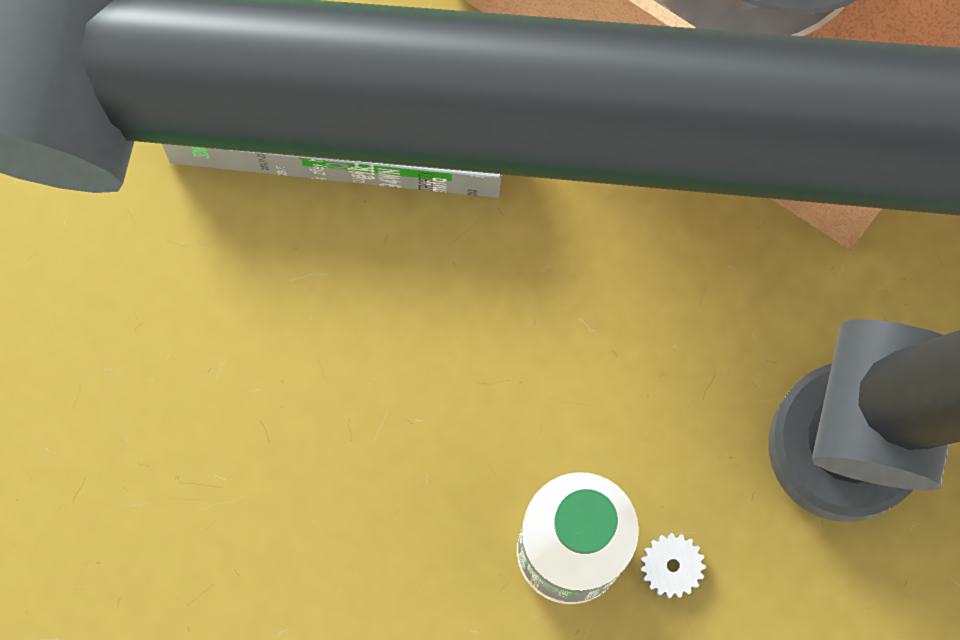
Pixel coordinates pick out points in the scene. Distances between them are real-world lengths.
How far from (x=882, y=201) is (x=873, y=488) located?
644 mm

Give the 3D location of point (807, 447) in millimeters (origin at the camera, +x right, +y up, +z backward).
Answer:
(171, -67, -1380)

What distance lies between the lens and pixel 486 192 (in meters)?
1.43

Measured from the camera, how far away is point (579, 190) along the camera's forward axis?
143.9 cm

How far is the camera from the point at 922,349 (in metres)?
1.19

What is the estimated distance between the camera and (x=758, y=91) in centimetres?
74.6

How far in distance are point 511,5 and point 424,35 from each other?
643 mm

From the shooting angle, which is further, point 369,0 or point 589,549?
point 369,0

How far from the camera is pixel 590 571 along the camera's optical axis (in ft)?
4.20

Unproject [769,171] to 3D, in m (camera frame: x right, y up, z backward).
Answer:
(0.082, 0.042, -0.751)

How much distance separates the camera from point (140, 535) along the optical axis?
140.1cm

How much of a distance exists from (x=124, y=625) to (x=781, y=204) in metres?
0.42

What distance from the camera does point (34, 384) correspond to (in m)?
1.42

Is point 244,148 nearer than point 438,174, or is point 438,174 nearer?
point 244,148

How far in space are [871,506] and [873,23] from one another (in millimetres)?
273

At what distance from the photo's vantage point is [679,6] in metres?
1.43

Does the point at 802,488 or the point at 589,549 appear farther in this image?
the point at 802,488
